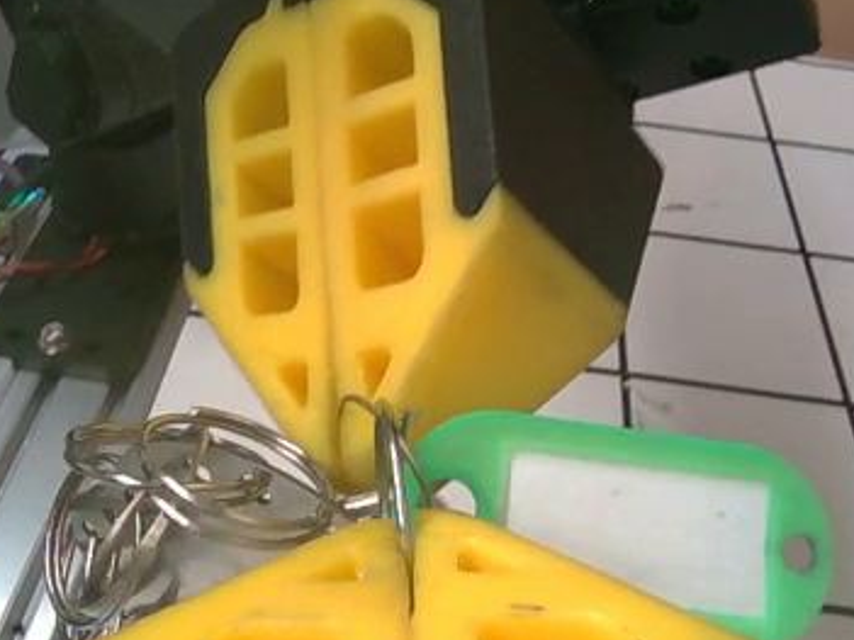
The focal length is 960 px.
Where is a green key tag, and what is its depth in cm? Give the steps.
Location: (711, 524)
Opposite edges: (467, 414), (831, 576)
Apparent size = √((831 − 467)² + (576 − 414)²) = 398 px
Actual size ≈ 4.1 cm
Depth = focal length × actual size ÷ apparent size = 960 × 4.1 ÷ 398 = 9.9 cm
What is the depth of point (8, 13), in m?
0.383
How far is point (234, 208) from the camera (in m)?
0.129
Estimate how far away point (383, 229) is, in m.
0.118
